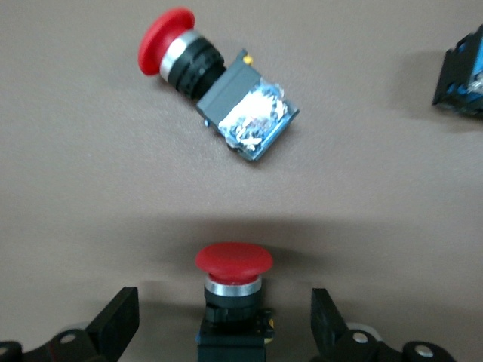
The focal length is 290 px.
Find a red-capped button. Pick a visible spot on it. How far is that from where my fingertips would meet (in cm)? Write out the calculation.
Where the fingertips would meet: at (225, 294), depth ≈ 16.4 cm
Red-capped button: at (232, 263), depth ≈ 13.8 cm
Ahead = object depth − fingertip depth = 13.8 − 16.4 = -2.6 cm
Right of the fingertips ≈ 0.5 cm
Down from the fingertips ≈ -2.5 cm
Total distance = √(ahead² + right² + down²) = √((-2.6)² + 0.5² + (-2.5)²) = 3.6 cm
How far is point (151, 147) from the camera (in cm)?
16.6
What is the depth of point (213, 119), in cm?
13.8
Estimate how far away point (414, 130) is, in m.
0.166
